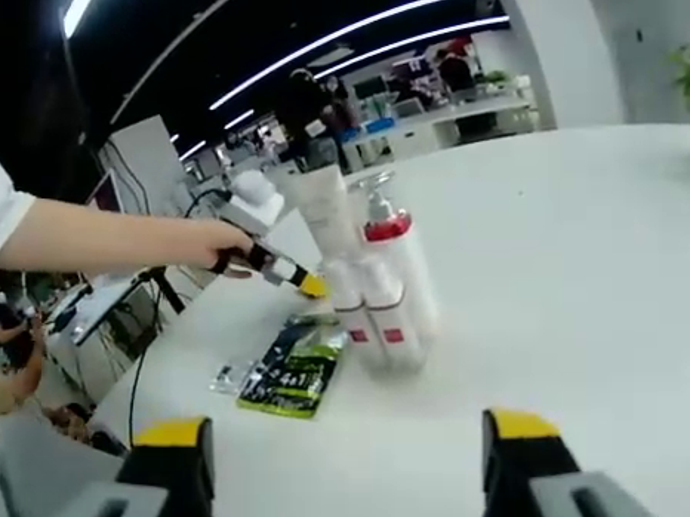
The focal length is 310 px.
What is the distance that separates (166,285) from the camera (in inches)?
31.00

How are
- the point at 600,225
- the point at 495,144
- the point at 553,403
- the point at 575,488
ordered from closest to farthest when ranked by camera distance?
1. the point at 575,488
2. the point at 553,403
3. the point at 600,225
4. the point at 495,144

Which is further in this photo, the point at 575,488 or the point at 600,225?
the point at 600,225

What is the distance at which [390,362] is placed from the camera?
0.265 metres

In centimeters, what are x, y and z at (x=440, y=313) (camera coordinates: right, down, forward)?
(10.4, 5.9, 32.3)

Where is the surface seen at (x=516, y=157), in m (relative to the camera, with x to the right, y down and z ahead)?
(0.443, -0.270, 0.694)

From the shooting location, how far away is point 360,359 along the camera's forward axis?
307 mm

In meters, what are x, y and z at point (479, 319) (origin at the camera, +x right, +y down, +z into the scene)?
(0.136, 0.060, 0.290)

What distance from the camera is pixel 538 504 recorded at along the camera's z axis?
0.136 feet

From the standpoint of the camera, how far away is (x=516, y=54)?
12.267 feet

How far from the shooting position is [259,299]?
533 millimetres

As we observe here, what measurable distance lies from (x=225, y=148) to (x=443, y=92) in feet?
11.038

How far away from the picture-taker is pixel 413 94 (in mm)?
3813

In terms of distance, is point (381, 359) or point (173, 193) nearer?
point (381, 359)

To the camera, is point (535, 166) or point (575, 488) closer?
point (575, 488)

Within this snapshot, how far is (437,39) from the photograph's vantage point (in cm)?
421.0

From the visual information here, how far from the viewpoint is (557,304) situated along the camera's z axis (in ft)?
0.840

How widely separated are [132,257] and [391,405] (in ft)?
1.026

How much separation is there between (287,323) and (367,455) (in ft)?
0.796

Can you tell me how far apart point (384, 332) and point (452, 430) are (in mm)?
97

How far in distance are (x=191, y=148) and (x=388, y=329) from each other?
540.1 centimetres

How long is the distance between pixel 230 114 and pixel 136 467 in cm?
557.0

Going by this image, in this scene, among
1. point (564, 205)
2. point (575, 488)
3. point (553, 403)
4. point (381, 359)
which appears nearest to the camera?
point (575, 488)
